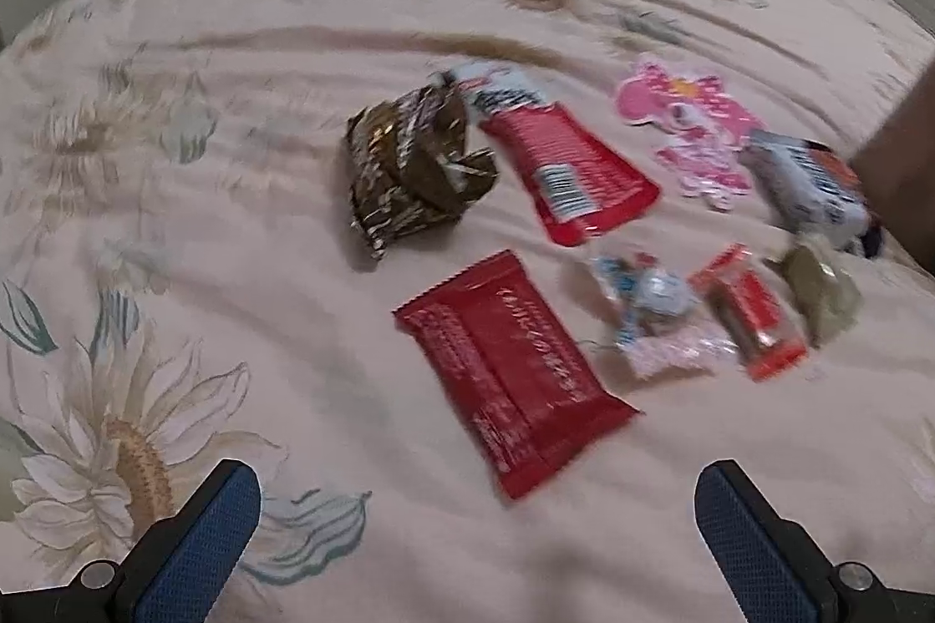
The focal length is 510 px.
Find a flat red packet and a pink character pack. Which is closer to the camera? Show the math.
Flat red packet: at (514, 367), depth ≈ 17.7 cm
Pink character pack: at (693, 138), depth ≈ 25.7 cm
Comparison: 17.7 < 25.7
Closer to the camera: flat red packet
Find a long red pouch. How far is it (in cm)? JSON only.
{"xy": [572, 171], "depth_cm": 23.7}
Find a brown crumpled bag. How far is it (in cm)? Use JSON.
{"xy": [414, 171], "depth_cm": 18.9}
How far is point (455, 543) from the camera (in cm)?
14.8
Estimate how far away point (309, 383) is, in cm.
17.3
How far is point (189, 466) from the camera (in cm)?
14.9
